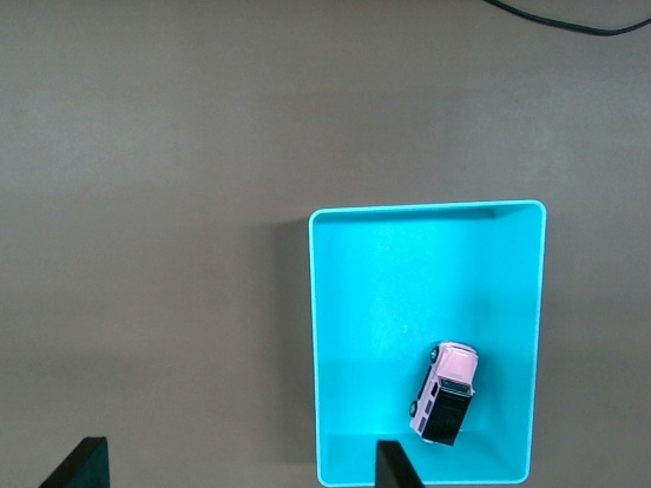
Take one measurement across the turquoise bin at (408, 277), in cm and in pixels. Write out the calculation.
True span ~ 25.6 cm
Edges: (313, 345), (536, 341)
Apparent span = sqrt((536 - 313)**2 + (345 - 341)**2) = 223 px
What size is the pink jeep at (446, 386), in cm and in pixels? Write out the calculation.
True span ~ 12.8 cm
Edges: (425, 440), (464, 344)
Apparent span = sqrt((464 - 425)**2 + (440 - 344)**2) = 104 px
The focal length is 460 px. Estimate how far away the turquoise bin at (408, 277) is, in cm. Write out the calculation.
Depth = focal length * true span / apparent span = 460 * 25.6 / 223 = 52.8 cm
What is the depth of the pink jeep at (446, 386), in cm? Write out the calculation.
Depth = focal length * true span / apparent span = 460 * 12.8 / 104 = 56.6 cm
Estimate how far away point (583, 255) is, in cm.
55.8
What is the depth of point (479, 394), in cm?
59.4
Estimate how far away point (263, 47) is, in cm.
52.8
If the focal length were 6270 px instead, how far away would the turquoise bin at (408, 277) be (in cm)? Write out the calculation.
Depth = focal length * true span / apparent span = 6270 * 25.6 / 223 = 719.8 cm
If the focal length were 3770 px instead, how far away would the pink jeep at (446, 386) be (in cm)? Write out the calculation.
Depth = focal length * true span / apparent span = 3770 * 12.8 / 104 = 464.0 cm
